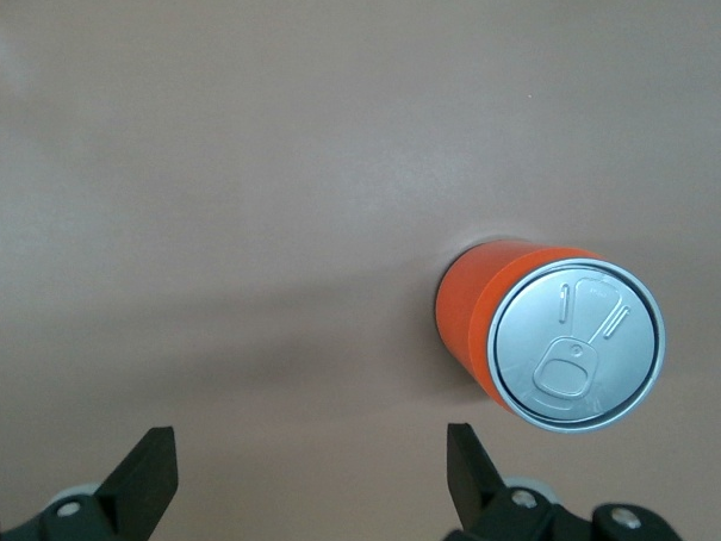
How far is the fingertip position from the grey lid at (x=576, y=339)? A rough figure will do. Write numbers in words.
Thirty-four centimetres.
